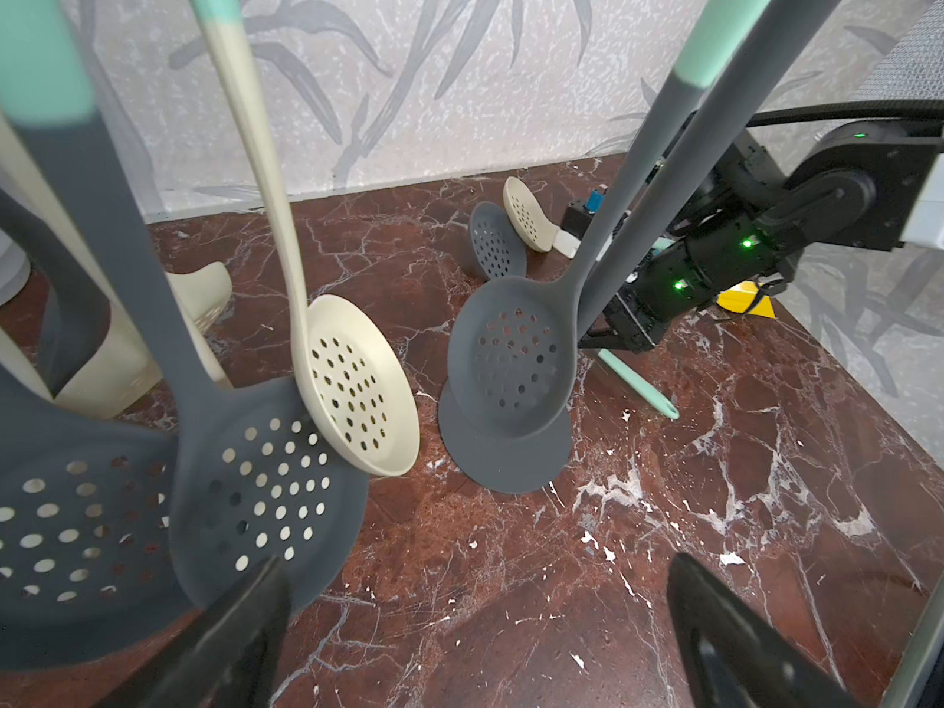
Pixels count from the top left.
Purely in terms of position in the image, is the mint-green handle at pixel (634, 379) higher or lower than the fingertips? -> higher
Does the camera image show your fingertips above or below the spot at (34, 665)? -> above
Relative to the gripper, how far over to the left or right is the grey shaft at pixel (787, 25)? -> 11.0 cm to the right
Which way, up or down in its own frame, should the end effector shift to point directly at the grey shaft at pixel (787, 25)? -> up
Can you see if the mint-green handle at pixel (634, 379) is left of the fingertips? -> no
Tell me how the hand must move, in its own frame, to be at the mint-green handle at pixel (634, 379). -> 18.1 cm to the right, then 15.0 cm down, then 34.1 cm forward
